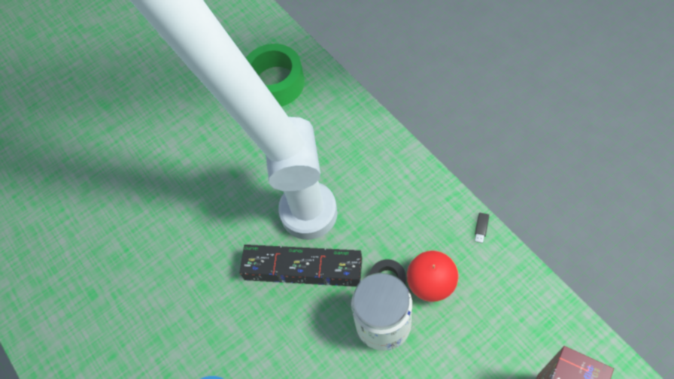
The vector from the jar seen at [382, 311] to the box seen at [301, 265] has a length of 18 cm.
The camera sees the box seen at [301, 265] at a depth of 100 cm.
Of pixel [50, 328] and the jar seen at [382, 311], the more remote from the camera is pixel [50, 328].
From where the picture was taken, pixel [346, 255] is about 100 cm away.
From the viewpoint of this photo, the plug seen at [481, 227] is 103 cm away.
